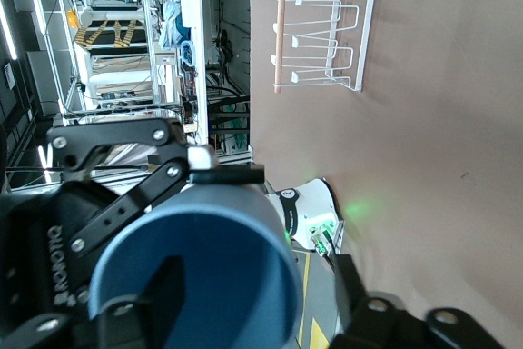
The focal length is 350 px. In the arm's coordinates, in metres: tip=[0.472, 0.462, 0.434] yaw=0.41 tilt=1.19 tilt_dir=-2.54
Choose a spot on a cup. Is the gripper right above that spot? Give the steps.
Cup: pixel (198, 284)
Where the gripper would land: (279, 261)
Offset right in the image ~ -0.021 m
Offset up in the image ~ -0.017 m
Image right, in the arm's axes = (cos(yaw), sin(yaw)) = (cos(0.41), sin(0.41)) = (0.917, 0.399)
Image up, in the arm's axes = (-sin(yaw), cos(yaw)) = (-0.399, 0.917)
Move = offset right * image right + offset up * image up = -0.021 * (0.917, 0.399) + (-0.017) * (-0.399, 0.917) = (-0.012, -0.024) m
New position = tip + move = (0.472, 0.462) + (-0.012, -0.024) = (0.460, 0.438) m
Distance to move = sqrt((-0.012)**2 + (-0.024)**2) = 0.027 m
Lined up (within 0.02 m)? 0.027 >= 0.02, so no
